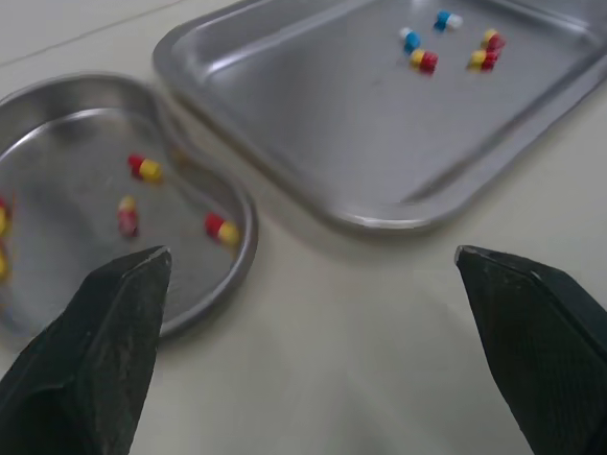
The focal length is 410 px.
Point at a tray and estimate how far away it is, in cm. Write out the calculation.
Pixel: (406, 158)
Edge pixels: (183, 100), (580, 100)
Size in pixels = 580 − 183 = 397 px
Physical size ≈ 21.5 cm
Depth = focal length × physical size / size in pixels = 410 × 21.5 / 397 = 22.2 cm
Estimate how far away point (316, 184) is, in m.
0.182
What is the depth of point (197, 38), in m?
0.263
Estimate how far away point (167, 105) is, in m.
0.223
